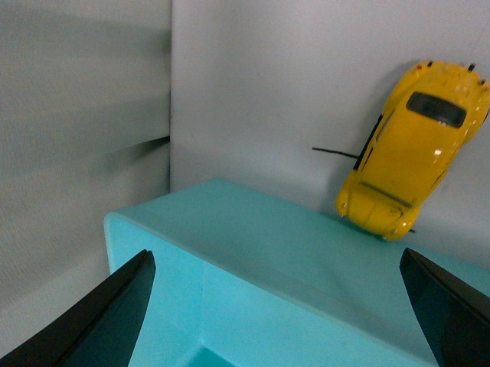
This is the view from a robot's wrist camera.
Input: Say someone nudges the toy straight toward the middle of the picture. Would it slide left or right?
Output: left
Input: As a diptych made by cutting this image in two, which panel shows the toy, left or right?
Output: right
